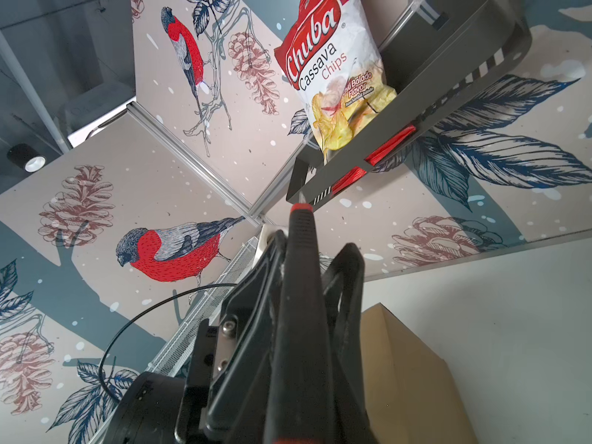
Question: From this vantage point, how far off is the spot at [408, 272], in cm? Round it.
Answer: It's about 69 centimetres away.

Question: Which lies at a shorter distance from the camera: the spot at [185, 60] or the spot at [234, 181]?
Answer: It's the spot at [185, 60].

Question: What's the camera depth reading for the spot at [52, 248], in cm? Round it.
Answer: The depth is 68 centimetres.

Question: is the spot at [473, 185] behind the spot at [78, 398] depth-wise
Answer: No

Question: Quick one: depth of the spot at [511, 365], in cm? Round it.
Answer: The depth is 36 centimetres.

